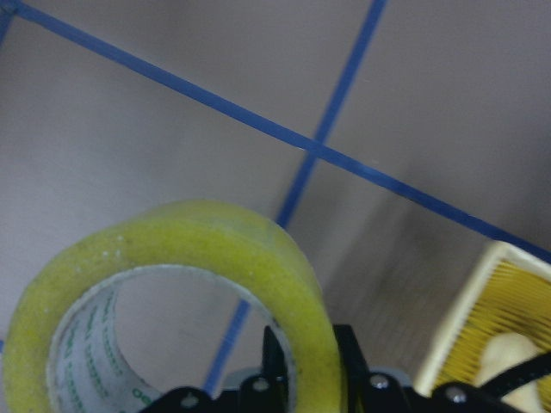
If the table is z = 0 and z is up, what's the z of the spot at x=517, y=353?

It's 1.4 in up.

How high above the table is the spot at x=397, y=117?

Its height is 0.0 in.

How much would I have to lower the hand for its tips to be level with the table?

The tips are 5.6 in up.

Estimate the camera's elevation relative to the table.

It's 11.7 in up.

